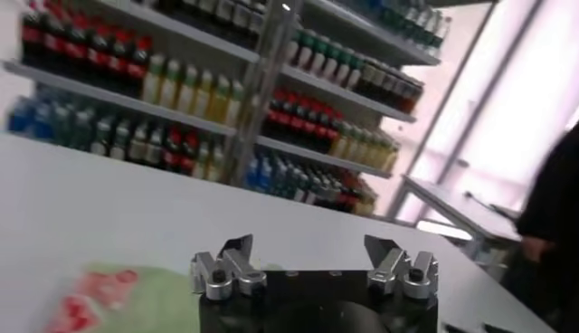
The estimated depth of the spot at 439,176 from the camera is 8.4 feet.
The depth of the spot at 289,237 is 1.9 feet.
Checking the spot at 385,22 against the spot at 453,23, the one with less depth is the spot at 385,22.
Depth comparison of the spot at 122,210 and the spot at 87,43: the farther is the spot at 87,43.
